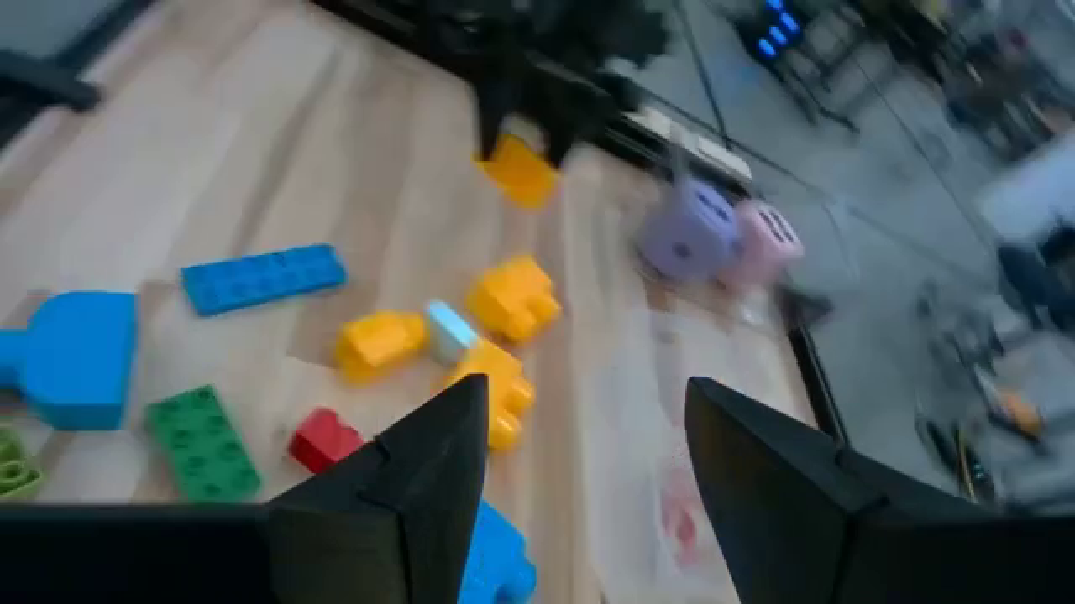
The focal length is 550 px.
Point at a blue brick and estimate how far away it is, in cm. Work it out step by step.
Location: (256, 279)
Opposite edges: (188, 293), (335, 260)
Apparent span = sqrt((335 - 188)^2 + (293 - 260)^2) = 151 px
Actual span: about 9.3 cm
Depth = focal length * actual span / apparent span = 550 * 9.3 / 151 = 33.9 cm
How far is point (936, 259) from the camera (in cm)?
416.4
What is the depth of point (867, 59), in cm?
496.7
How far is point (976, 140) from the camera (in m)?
5.072
